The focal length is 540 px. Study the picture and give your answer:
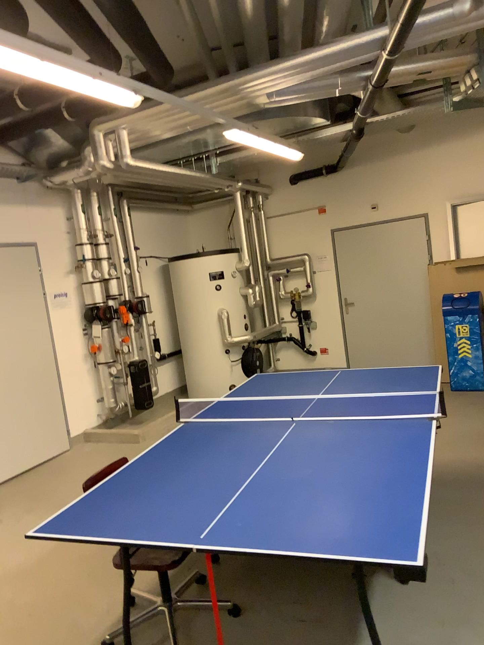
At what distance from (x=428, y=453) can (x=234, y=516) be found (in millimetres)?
948

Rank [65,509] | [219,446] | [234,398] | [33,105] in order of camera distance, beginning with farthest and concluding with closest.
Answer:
[33,105] > [234,398] > [219,446] > [65,509]

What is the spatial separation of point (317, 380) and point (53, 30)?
309cm

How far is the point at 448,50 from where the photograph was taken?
3.89 m

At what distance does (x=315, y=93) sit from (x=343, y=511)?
3460 mm

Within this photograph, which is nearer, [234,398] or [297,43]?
[234,398]

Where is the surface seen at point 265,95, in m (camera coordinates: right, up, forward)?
(0.18, 1.68, 4.09)

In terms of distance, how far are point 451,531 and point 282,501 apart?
1519mm

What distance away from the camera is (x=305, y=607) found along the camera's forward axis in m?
2.60

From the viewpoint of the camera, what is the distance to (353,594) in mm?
2641

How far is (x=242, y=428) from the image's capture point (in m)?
3.04

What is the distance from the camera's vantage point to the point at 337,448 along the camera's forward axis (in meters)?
2.55

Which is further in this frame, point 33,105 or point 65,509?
point 33,105

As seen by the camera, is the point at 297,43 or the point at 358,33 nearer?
the point at 358,33

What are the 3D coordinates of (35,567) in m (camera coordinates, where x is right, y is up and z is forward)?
(-1.28, -1.56, 3.33)

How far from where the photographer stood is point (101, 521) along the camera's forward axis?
211 cm

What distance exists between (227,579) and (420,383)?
176 centimetres

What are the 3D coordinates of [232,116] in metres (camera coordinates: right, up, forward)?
(-0.07, 1.65, 4.43)

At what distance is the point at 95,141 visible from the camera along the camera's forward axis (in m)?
4.61

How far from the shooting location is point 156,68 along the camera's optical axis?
4.52 meters

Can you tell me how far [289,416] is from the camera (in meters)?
3.10

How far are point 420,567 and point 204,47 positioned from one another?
4310 mm

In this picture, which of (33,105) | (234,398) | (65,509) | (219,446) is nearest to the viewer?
(65,509)
